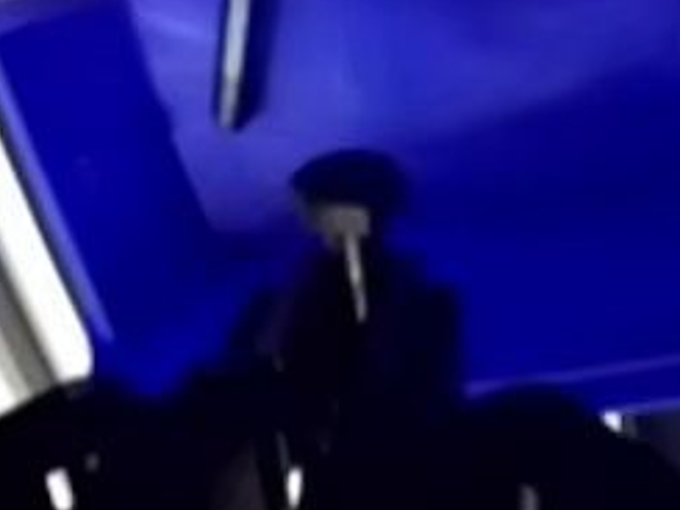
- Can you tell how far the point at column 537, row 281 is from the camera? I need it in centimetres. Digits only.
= 22.5
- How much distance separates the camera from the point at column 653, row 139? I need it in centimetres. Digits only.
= 23.7
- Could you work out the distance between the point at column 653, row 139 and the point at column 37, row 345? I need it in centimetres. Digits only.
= 19.6
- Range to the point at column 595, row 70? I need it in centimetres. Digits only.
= 23.4
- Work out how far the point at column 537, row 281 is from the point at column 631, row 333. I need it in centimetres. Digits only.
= 3.1
